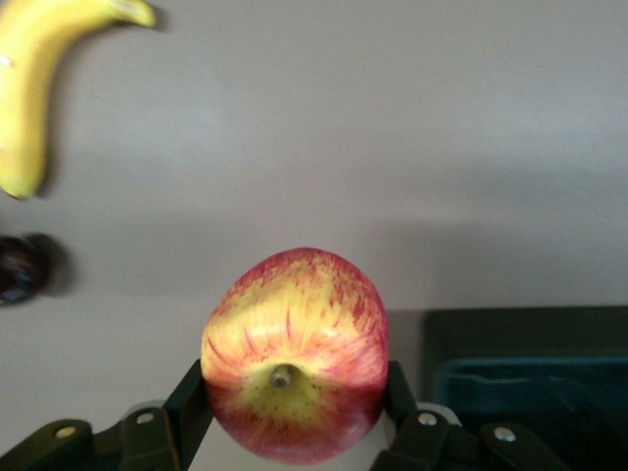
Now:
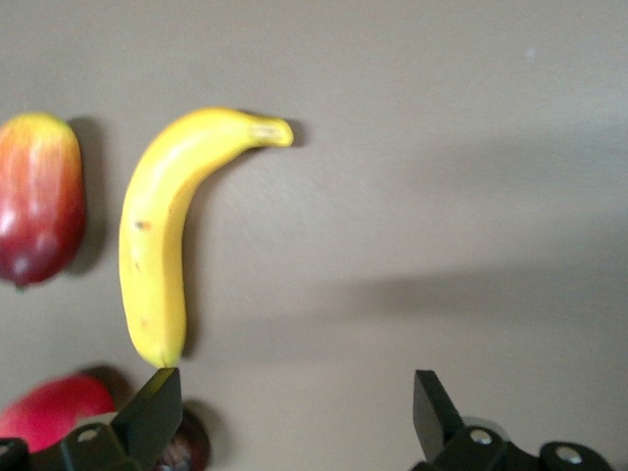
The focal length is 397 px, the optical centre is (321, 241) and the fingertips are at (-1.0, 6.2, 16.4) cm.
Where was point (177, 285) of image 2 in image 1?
[37, 128]
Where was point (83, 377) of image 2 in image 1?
out of view
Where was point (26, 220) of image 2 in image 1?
out of view
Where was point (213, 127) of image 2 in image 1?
out of view
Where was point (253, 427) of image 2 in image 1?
[93, 264]
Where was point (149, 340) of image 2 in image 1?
[2, 168]
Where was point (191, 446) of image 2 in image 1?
[34, 265]
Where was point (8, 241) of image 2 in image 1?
out of view
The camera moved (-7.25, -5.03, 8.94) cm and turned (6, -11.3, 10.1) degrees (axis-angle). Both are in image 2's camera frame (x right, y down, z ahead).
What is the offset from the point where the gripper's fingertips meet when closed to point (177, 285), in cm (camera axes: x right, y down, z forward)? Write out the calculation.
Match in image 1: (37, 128)
Lens distortion: small
With the camera's turn undone = (37, 128) rotated by (-6, 11.3, -10.1) degrees = (136, 220)
Disparity in y = 220 − 285 = -65 px
Pixels from centre = 220 − 241 = -21 px
Depth = (focal length × move down − pixels from centre × move ahead) / disparity = (397 × (-5.03) − (-21) × 8.94) / (-65) = (-1996.91 − (-187.74)) / (-65) = -1809.17 / (-65) = 27.8 cm
Right of the camera = (x − centre x) × depth / focal length = (177 − 321) × 27.8 / 397 = -10.1 cm
Down from the camera = (y − centre y) × depth / focal length = (285 − 241) × 27.8 / 397 = 3.1 cm
From the fingertips = (right, down, depth) − fingertips = (-10.1, 3.1, 27.8) − (-1.0, 6.2, 16.4) = (-9.1, -3.1, 11.4) cm
If I closed now, would that point be between the fingertips? no
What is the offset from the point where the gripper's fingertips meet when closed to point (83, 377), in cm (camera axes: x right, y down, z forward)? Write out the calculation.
Match in image 1: out of view, so can't triangulate
Depth by eye ≈ 30.2 cm
Right of the camera ≈ -18.4 cm
Down from the camera ≈ 10.5 cm
From the fingertips = (right, down, depth) − fingertips = (-18.4, 10.5, 30.2) − (-1.0, 6.2, 16.4) = (-17.4, 4.3, 13.8) cm
If I closed now, would that point be between the fingertips? no
